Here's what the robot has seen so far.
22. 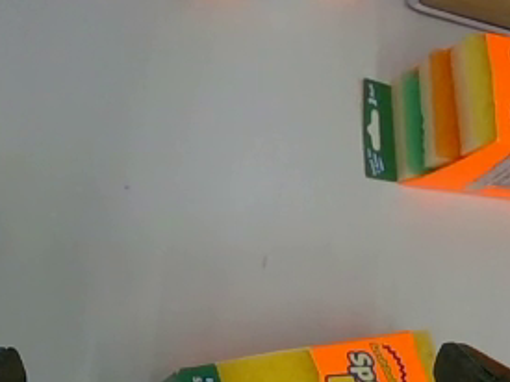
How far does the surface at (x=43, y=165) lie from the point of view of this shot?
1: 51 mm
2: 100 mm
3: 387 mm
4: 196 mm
3: 387 mm

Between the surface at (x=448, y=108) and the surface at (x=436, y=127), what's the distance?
12 mm.

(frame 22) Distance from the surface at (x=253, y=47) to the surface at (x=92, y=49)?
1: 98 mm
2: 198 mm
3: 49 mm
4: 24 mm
1: 98 mm

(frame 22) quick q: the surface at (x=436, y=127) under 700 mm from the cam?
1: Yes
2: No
1: Yes

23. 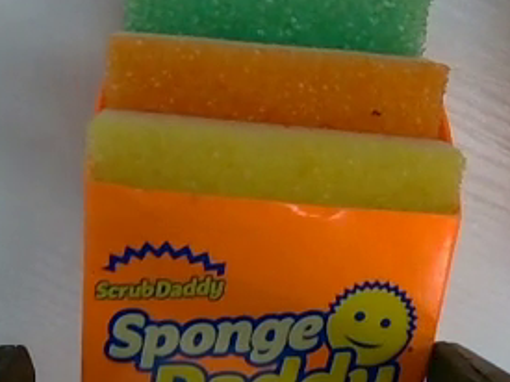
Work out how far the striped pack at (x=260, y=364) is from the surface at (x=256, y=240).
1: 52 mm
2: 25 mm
2: 25 mm

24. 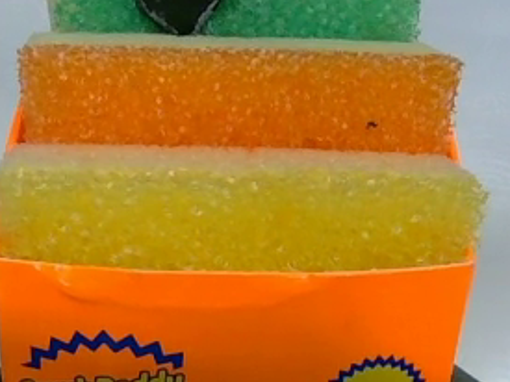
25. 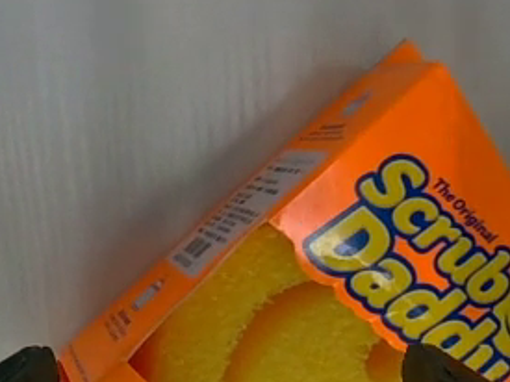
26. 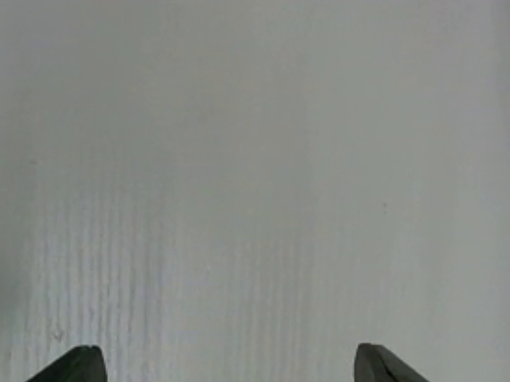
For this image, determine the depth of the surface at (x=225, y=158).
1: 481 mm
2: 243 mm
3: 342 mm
2: 243 mm

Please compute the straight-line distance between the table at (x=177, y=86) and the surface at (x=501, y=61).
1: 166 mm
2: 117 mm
1: 166 mm

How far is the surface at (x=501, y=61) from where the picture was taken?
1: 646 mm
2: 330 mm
2: 330 mm

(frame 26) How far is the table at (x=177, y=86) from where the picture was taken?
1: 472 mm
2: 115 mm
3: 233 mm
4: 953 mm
3: 233 mm

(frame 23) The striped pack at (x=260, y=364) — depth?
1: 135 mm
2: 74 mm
1: 135 mm

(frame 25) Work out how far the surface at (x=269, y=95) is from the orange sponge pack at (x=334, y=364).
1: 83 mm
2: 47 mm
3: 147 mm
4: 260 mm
1: 83 mm

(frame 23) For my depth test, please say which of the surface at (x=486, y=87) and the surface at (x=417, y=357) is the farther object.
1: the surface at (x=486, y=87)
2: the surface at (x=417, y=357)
1: the surface at (x=486, y=87)

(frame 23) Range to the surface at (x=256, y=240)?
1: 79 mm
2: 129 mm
2: 129 mm

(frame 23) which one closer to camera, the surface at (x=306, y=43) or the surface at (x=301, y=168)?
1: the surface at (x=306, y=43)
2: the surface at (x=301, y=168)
2: the surface at (x=301, y=168)

